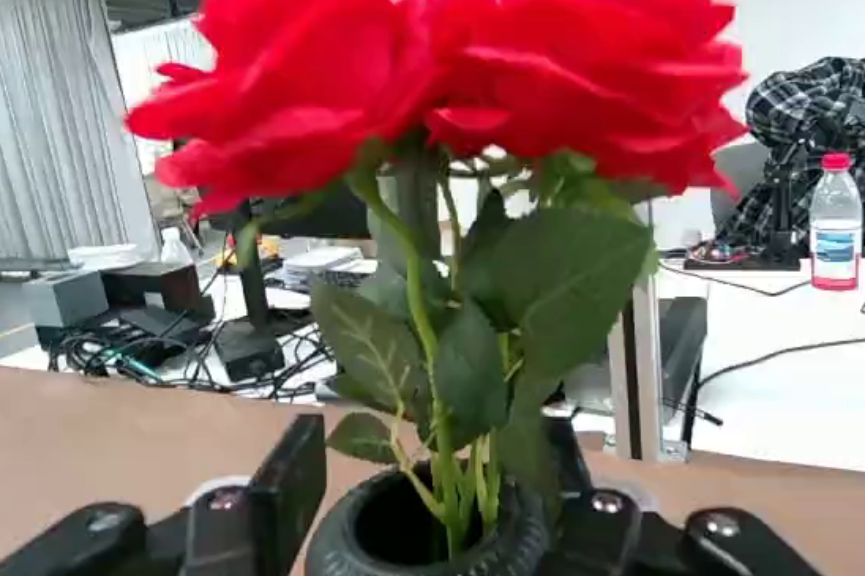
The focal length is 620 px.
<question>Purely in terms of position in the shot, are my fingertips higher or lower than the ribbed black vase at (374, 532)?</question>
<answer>higher</answer>
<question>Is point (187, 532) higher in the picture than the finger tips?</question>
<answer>no</answer>
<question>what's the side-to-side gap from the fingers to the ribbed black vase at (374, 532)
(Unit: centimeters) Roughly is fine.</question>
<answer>3 cm to the left</answer>
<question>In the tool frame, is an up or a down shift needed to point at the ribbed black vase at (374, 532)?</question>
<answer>down</answer>
